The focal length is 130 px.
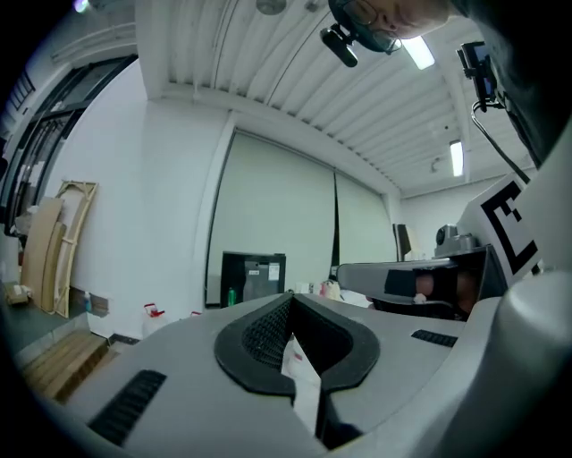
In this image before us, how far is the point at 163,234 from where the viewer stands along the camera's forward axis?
976 millimetres

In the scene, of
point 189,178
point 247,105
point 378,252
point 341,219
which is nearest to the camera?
point 189,178

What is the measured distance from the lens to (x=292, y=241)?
176.7cm

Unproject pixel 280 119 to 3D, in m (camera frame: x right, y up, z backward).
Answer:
(-0.102, 1.521, -1.594)

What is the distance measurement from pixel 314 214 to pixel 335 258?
31.42 inches

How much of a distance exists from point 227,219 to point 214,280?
66.7cm

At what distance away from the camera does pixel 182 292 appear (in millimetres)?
997

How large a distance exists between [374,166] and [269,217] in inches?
104.87

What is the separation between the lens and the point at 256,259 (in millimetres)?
784

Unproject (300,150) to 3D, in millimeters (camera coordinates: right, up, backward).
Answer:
(219, 1268, -2040)

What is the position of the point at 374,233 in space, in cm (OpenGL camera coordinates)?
(191.1, -12.0, -268.0)

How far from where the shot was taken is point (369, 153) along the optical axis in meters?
2.217

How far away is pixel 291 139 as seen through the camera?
1818 mm

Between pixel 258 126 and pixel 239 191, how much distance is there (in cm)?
101.1

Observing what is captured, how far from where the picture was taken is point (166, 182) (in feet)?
3.358

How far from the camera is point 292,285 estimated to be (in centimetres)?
167.5

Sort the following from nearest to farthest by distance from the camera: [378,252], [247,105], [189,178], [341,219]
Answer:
[189,178] → [247,105] → [341,219] → [378,252]

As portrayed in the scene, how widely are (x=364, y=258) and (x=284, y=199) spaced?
6.317 feet

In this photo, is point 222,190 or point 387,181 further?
point 387,181

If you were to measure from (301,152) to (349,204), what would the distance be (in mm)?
1280

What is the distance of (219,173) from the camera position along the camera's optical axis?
1323mm

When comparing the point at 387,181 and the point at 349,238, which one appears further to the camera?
the point at 387,181

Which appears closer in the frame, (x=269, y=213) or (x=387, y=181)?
(x=269, y=213)
